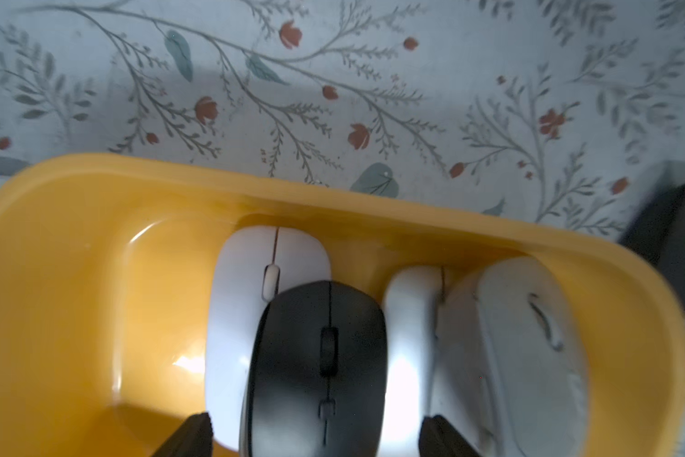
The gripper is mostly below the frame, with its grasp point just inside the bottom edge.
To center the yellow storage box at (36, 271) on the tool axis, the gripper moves 108 mm to the left and 31 mm up.
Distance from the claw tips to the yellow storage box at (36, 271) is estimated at 118 mm.
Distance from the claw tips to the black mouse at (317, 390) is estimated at 19 mm.
